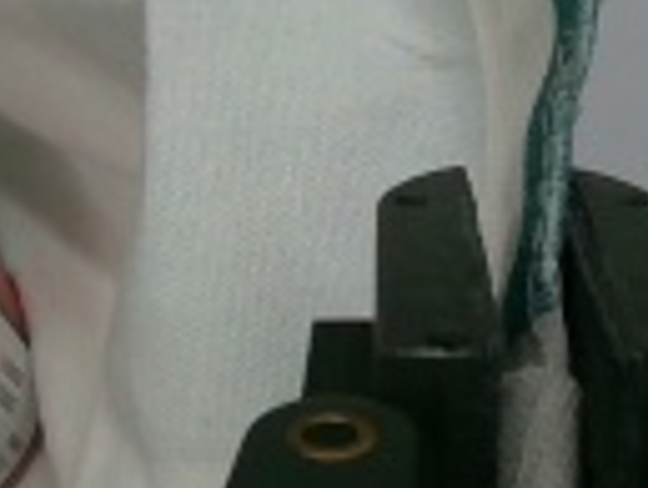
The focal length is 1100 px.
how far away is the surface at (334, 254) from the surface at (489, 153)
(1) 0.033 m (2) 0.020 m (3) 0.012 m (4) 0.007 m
(1) 0.033 m
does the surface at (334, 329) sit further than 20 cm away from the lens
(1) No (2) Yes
(1) No
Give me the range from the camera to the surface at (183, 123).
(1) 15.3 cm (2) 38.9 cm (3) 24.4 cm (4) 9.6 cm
(1) 15.3 cm
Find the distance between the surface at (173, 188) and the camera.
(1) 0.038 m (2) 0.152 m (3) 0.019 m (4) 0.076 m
(2) 0.152 m
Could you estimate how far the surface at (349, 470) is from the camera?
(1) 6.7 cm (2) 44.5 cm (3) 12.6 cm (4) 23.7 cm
(1) 6.7 cm
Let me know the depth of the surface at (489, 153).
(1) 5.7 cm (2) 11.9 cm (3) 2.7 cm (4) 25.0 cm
(2) 11.9 cm
